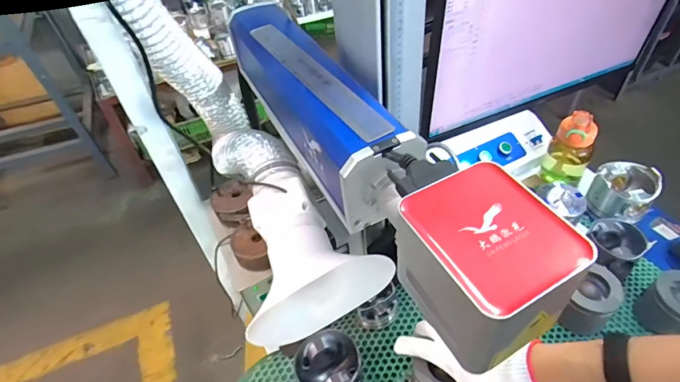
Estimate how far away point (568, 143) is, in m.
0.842
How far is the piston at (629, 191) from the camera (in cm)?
81.5
